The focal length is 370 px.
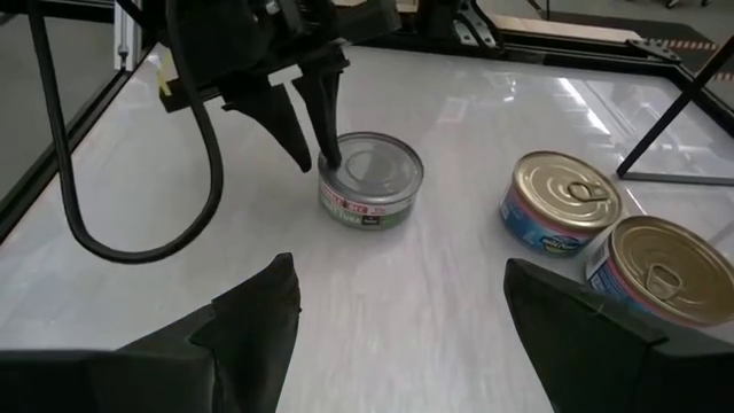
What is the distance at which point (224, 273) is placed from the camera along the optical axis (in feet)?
0.86

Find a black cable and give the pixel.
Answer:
[69,196]

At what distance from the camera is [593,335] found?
70 millimetres

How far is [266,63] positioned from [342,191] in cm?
10.2

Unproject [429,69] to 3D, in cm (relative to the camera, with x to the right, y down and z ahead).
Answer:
(7.6, -18.8, 49.6)

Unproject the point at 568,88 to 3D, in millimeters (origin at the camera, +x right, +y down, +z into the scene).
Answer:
(267, -165, 505)

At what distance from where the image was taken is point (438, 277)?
0.918 feet

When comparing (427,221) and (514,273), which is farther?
(427,221)

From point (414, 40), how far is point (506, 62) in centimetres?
13.8

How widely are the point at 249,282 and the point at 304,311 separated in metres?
0.17

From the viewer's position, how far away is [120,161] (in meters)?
0.32

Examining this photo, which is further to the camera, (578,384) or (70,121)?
(70,121)

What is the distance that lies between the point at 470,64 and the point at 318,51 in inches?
13.39

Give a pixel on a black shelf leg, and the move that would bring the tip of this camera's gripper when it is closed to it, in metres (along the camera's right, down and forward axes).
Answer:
[678, 103], offset (0.254, -0.110, 0.209)

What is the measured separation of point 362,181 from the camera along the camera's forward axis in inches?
11.25

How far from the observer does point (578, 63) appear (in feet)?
1.80

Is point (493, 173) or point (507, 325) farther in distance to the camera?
point (493, 173)

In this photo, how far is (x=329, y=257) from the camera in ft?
0.92

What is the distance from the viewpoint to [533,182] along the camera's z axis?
29.8cm
